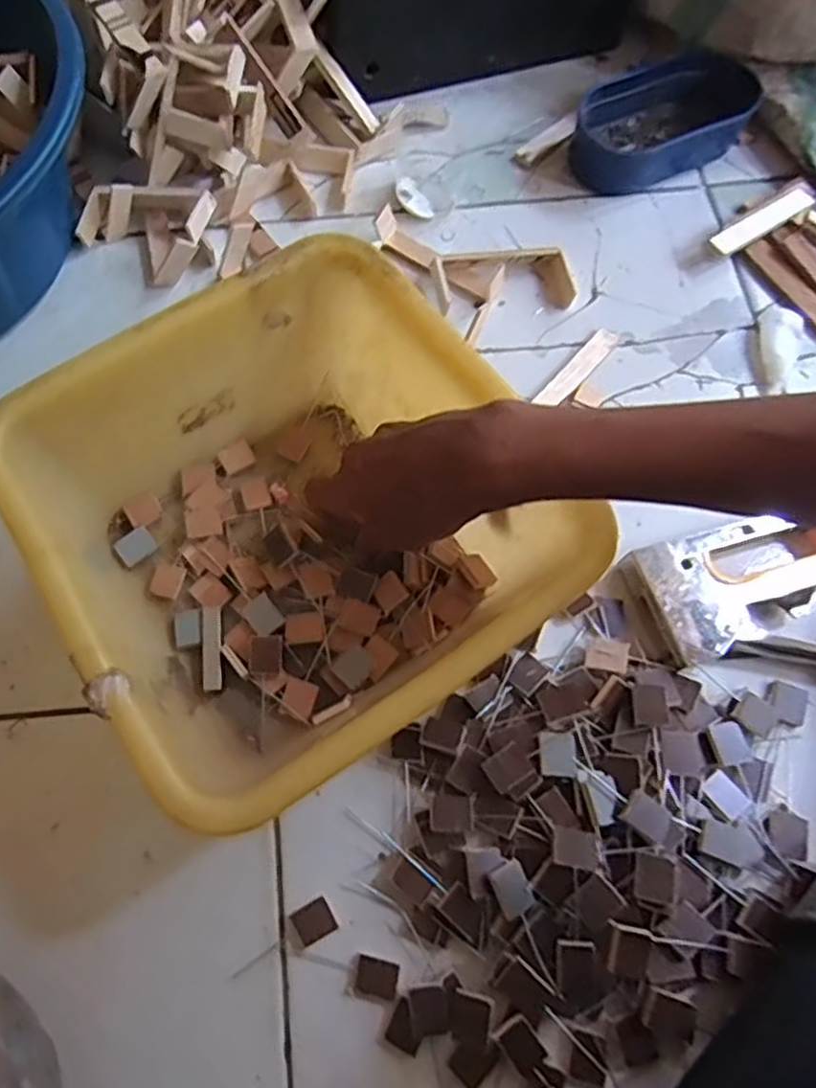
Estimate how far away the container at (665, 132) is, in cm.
60.4
